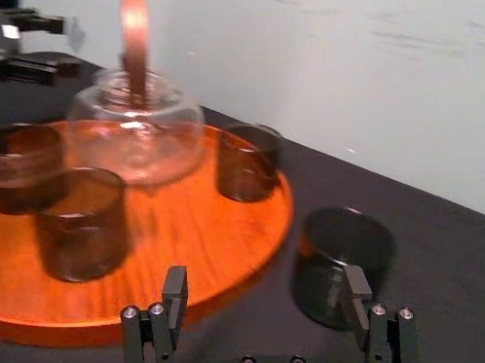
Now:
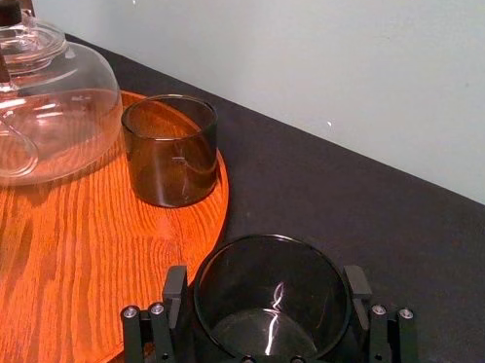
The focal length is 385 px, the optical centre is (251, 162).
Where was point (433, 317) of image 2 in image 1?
[436, 273]
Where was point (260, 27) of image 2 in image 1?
[299, 77]
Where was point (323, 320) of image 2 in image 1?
[369, 260]
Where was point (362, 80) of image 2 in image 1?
[378, 117]
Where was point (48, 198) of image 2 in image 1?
[157, 193]
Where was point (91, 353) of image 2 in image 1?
[218, 282]
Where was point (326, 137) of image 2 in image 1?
[349, 161]
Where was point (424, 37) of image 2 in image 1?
[423, 88]
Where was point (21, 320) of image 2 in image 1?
[167, 264]
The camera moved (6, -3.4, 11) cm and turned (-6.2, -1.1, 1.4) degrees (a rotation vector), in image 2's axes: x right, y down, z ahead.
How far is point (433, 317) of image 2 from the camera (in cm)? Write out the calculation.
Match in image 1: (436, 273)
Lens distortion: small
With the camera's turn undone = (436, 273) rotated by (6.2, 1.1, -1.4) degrees = (443, 225)
Disparity in y = 225 − 317 = -92 px
Pixels from centre = 225 − 162 = 63 px
Depth = (focal length × move down − pixels from centre × move ahead) / disparity = (385 × (-3.4) − 63 × 11) / (-92) = (-1309 − 693) / (-92) = -2002 / (-92) = 21.8 cm
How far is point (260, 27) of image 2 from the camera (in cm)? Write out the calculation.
Match in image 1: (299, 77)
Lens distortion: small
With the camera's turn undone = (299, 77) rotated by (6.2, 1.1, -1.4) degrees = (305, 30)
Disparity in x = 305 − 260 = 45 px
Pixels from centre = 305 − 251 = 54 px
Depth = (focal length × move right − pixels from centre × move ahead) / disparity = (385 × 6 − 54 × 11) / 45 = (2310 − 594) / 45 = 1716 / 45 = 38.1 cm
